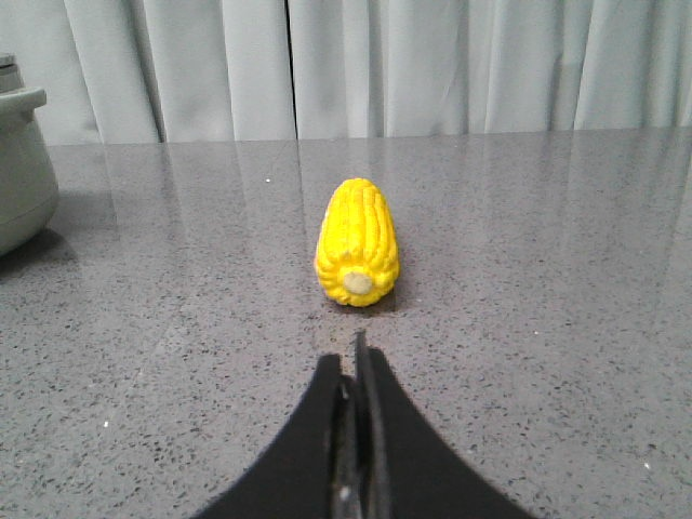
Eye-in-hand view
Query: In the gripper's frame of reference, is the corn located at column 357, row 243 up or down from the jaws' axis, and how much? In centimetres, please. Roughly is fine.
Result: down: 4 centimetres
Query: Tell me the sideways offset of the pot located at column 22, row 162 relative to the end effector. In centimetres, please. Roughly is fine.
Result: left: 24 centimetres
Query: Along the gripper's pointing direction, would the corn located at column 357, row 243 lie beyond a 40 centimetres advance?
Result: nope
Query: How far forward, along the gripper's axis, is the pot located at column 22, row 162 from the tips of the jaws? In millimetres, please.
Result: around 287 millimetres
